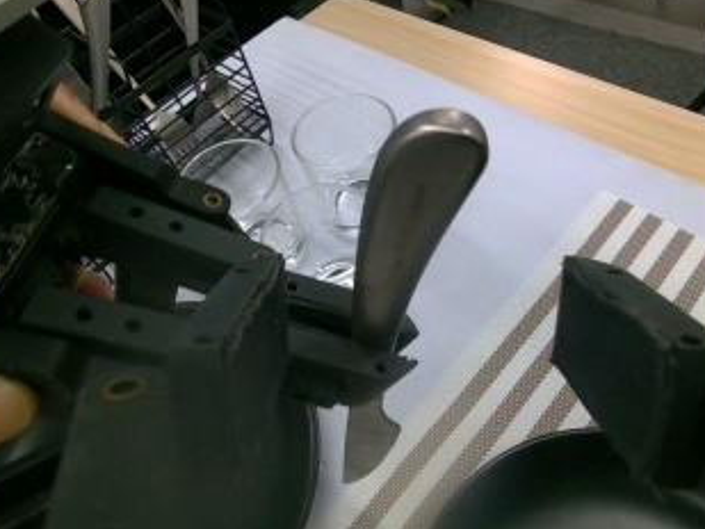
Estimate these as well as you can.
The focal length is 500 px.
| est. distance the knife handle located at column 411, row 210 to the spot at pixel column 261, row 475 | 241 millimetres |
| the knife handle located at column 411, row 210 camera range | 96 millimetres |
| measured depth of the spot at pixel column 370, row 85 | 491 millimetres |
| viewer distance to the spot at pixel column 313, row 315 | 134 millimetres |
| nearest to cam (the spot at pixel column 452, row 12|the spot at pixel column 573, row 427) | the spot at pixel column 573, row 427 |
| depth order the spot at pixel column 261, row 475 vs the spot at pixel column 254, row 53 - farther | the spot at pixel column 254, row 53 |
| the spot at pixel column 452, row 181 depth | 90 millimetres |
